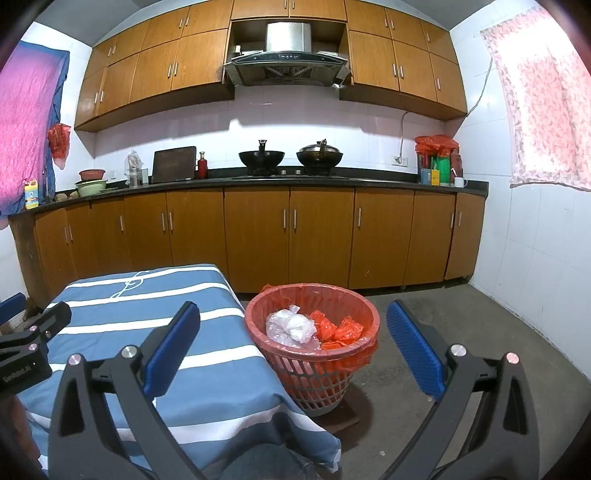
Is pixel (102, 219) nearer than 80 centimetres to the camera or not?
No.
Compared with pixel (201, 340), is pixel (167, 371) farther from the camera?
No.
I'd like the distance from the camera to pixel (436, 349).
About 7 centimetres.
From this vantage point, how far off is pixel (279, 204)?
About 128 centimetres.
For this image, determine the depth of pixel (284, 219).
About 130 centimetres.
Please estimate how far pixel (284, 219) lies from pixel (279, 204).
About 9 centimetres.
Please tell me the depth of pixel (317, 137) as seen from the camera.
About 171 centimetres.
